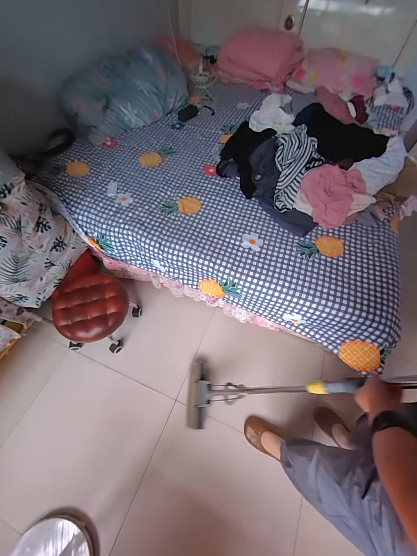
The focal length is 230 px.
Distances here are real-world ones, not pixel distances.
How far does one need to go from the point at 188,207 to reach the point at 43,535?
4.494ft

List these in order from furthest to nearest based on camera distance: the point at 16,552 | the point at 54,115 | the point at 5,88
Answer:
the point at 54,115
the point at 5,88
the point at 16,552

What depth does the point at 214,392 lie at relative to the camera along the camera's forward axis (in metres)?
0.927

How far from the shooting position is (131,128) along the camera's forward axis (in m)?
1.356

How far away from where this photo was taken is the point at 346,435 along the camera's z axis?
90.4 centimetres

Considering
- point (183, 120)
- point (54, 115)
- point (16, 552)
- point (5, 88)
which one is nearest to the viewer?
point (16, 552)

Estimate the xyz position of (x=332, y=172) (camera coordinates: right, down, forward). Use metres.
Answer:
(0.529, -0.452, 0.963)

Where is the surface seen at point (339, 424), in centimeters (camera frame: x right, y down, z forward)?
(54.7, 61.1, 93.9)

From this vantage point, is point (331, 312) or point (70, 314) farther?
point (70, 314)

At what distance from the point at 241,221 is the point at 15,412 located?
1343 mm

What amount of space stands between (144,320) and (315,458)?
89.7 cm

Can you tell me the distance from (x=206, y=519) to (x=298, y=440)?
502 millimetres

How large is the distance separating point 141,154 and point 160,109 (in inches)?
17.12

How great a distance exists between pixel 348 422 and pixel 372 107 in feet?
6.275

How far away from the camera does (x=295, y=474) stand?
689 mm

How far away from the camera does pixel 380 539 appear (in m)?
0.387

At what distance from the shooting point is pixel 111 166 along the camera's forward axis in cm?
117.0

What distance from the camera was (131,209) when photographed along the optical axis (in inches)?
39.82

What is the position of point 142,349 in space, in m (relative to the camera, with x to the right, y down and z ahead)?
(-0.332, 0.362, 1.139)

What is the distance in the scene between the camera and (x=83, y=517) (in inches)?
32.40

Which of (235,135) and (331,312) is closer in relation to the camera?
(331,312)

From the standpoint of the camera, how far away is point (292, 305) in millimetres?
837

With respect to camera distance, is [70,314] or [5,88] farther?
[5,88]
